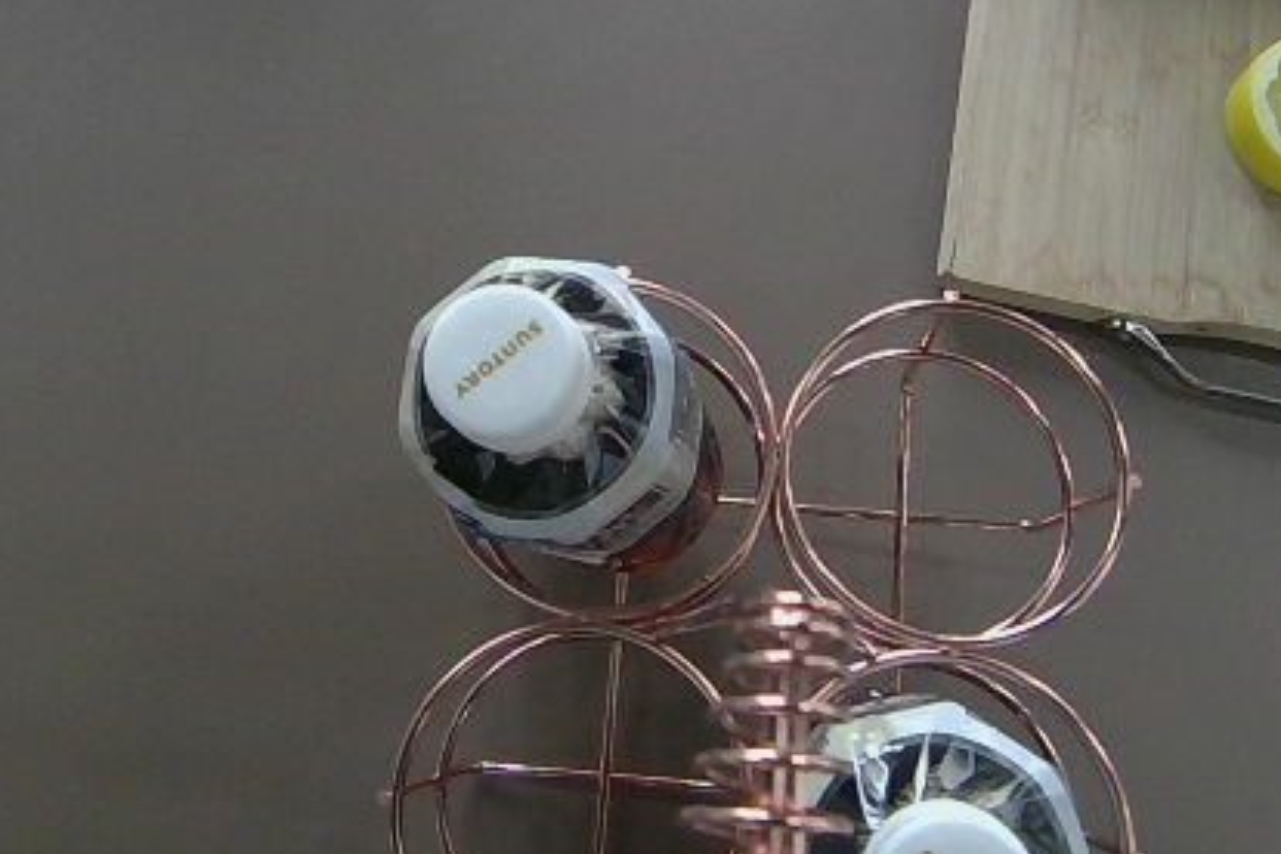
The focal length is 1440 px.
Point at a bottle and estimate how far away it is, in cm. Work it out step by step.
Location: (552, 419)
Edges: (452, 512), (670, 339)
Size in pixels = sqrt((670 - 452)^2 + (512 - 339)^2) = 278 px
Actual size ≈ 6.4 cm
Depth = focal length * actual size / size in pixels = 1440 * 6.4 / 278 = 33.2 cm
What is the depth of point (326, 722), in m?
0.45
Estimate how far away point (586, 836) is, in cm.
44.6
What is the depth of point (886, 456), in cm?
49.4
